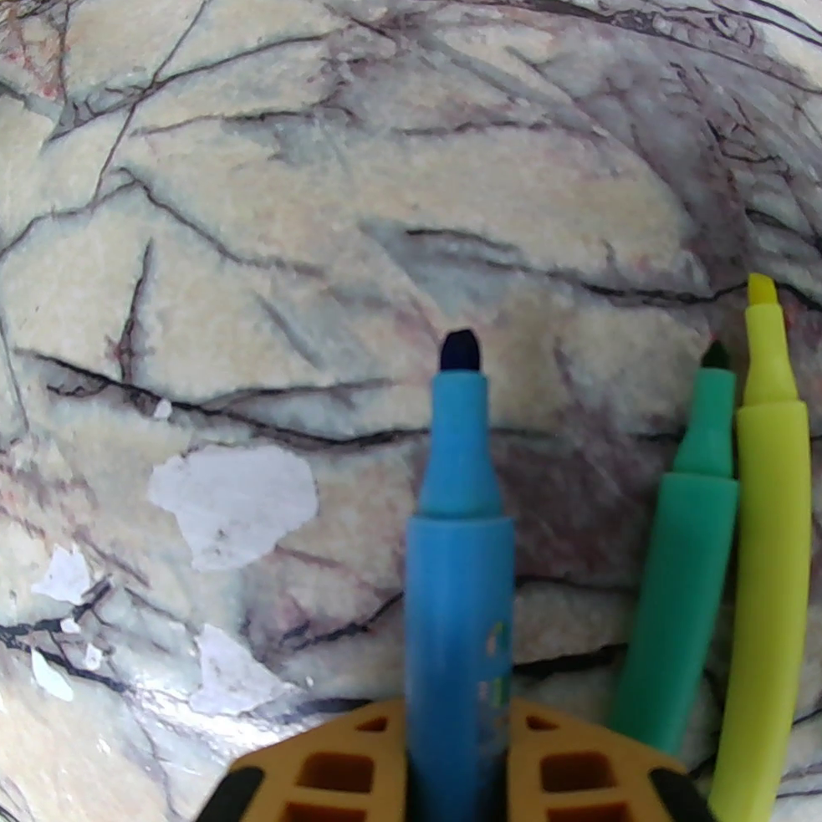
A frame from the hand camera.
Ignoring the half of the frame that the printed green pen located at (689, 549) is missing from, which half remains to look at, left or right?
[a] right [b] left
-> [a] right
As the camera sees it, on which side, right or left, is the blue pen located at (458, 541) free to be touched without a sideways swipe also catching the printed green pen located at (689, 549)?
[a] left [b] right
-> [a] left
